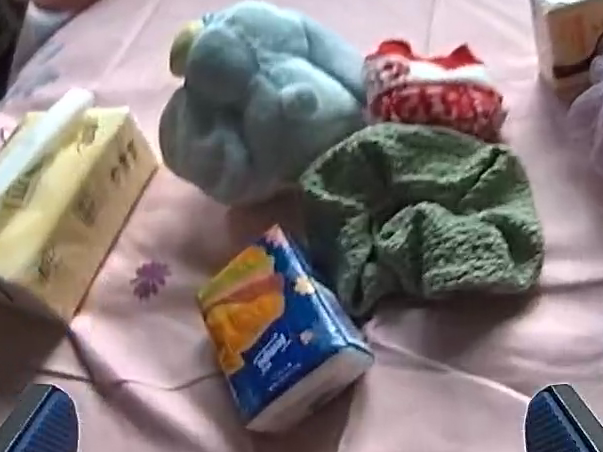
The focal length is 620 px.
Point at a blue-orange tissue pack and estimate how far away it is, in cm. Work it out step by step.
Position in the image: (279, 342)
Edges: (219, 372), (331, 293)
Size in the image = sqrt((331 - 219)^2 + (372 - 293)^2) = 137 px
Real size ≈ 5.5 cm
Depth = focal length * real size / size in the image = 620 * 5.5 / 137 = 24.9 cm
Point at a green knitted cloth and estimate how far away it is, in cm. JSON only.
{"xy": [424, 227], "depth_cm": 23.8}
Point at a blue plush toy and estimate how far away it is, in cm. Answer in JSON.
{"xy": [254, 112], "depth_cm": 27.6}
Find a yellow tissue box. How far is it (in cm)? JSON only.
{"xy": [54, 207], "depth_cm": 29.9}
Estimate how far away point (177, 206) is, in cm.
34.3
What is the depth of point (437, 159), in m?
0.260
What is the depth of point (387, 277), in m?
0.249
